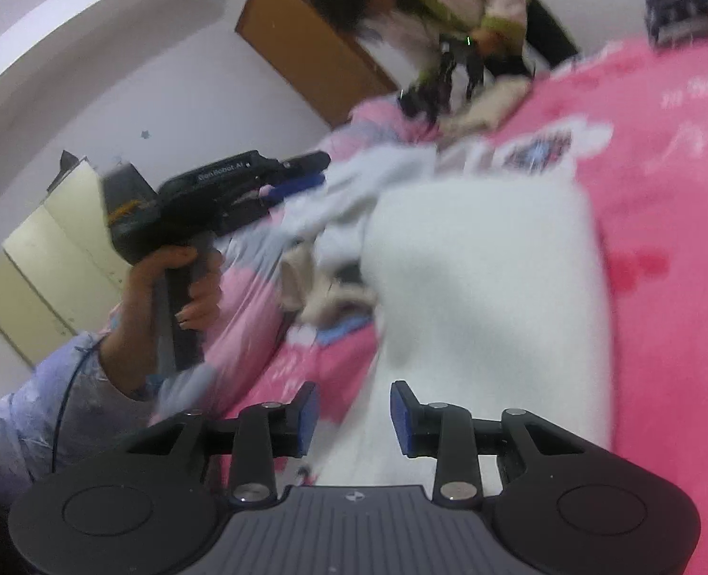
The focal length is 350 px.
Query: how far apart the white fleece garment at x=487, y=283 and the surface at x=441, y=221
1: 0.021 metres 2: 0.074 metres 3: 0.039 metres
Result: 2
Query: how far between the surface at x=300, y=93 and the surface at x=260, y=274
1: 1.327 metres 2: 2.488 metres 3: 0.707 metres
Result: 2
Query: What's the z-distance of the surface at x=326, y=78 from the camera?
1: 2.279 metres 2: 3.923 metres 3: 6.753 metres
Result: 1
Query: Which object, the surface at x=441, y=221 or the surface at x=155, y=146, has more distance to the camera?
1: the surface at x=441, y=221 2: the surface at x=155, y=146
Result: 2
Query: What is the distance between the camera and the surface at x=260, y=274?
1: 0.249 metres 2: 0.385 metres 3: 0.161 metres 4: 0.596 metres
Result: 4
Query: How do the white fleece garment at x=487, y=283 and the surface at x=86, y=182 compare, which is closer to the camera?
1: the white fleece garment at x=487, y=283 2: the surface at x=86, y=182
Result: 1
